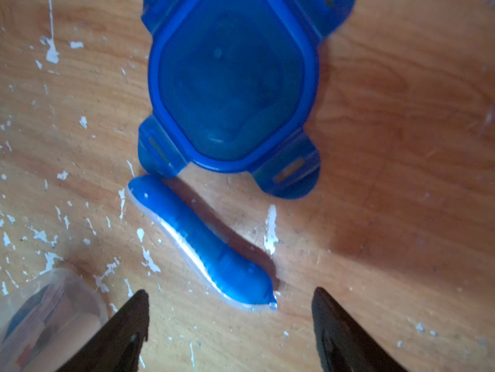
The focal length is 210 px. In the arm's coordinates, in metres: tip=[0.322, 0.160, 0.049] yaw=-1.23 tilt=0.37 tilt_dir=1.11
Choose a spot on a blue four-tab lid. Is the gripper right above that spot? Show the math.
Blue four-tab lid: pixel (234, 56)
Spot straight below the gripper: (243, 268)
Gap right in the picture ≈ -0.007 m
Gap up in the picture ≈ 0.104 m
Picture right, in the arm's axes = (cos(yaw), sin(yaw)) = (cos(-1.23), sin(-1.23)) = (0.334, -0.942)
Picture up, in the arm's axes = (-sin(yaw), cos(yaw)) = (0.942, 0.334)
Move = gap right × picture right + gap up × picture up = -0.007 × (0.334, -0.942) + 0.104 × (0.942, 0.334) = (0.096, 0.041) m
Goal = tip + move = (0.322, 0.160) + (0.096, 0.041) = (0.418, 0.201) m
Length of the move = √(0.096² + 0.041²) = 0.104 m
Lined up (within 0.02 m)? 0.104 ≥ 0.02, so no
